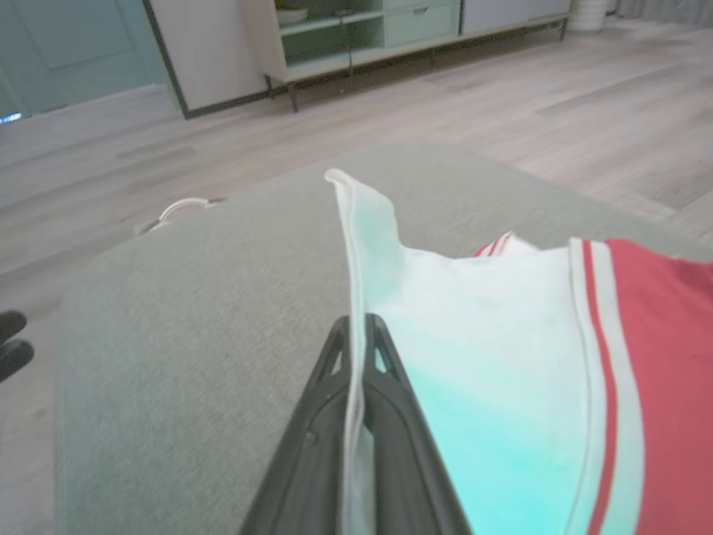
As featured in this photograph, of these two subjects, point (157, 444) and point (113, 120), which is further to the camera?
point (113, 120)

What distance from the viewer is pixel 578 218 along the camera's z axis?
1.047ft

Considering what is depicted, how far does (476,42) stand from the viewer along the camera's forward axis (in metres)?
2.550

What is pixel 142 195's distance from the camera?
127.2 cm

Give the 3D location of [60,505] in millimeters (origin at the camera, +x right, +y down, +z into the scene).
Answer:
(-169, 135, 190)

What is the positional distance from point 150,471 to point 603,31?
11.550 ft

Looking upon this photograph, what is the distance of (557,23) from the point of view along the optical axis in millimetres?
2666

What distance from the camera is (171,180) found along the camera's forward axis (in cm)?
135.2

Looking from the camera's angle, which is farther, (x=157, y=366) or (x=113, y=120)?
(x=113, y=120)

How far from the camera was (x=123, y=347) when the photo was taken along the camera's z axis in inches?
10.55

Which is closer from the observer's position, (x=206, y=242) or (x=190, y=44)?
(x=206, y=242)

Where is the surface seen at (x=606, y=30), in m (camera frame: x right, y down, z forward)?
(1.766, -1.679, 2.643)

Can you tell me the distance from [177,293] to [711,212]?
4.064 ft

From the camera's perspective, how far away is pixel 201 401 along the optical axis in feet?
0.711

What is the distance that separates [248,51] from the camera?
1891mm

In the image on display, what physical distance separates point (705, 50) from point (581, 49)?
682 mm

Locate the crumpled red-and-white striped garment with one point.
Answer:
(665, 357)

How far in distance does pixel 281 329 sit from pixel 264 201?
0.207 meters
